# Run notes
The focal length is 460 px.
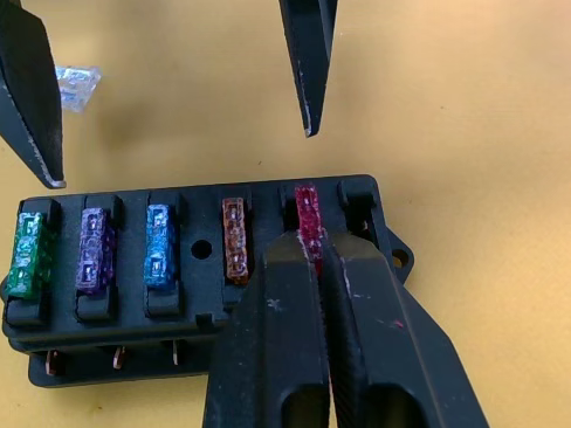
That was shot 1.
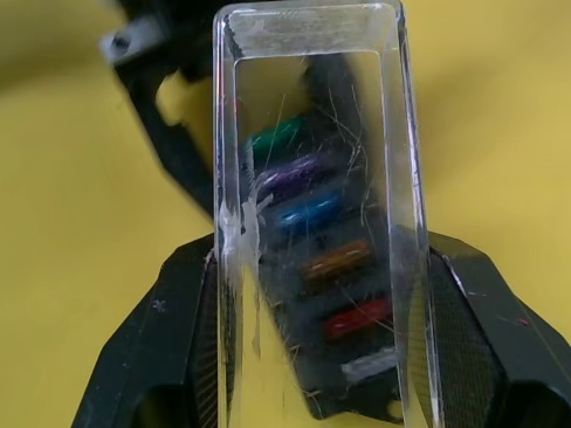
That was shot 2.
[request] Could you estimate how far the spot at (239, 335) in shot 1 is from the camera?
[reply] roughly 6.6 centimeters
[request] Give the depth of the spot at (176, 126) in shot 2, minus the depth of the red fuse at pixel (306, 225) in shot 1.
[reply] 5.3 centimeters
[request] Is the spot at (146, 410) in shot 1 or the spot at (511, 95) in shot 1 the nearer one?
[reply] the spot at (146, 410) in shot 1
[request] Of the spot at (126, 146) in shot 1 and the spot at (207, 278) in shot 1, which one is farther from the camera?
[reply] the spot at (126, 146) in shot 1
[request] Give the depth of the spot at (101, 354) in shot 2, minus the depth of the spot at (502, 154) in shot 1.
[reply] -9.1 centimeters
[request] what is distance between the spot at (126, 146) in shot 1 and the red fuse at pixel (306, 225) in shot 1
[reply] roughly 7.6 centimeters
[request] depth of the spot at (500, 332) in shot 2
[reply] roughly 6.5 centimeters
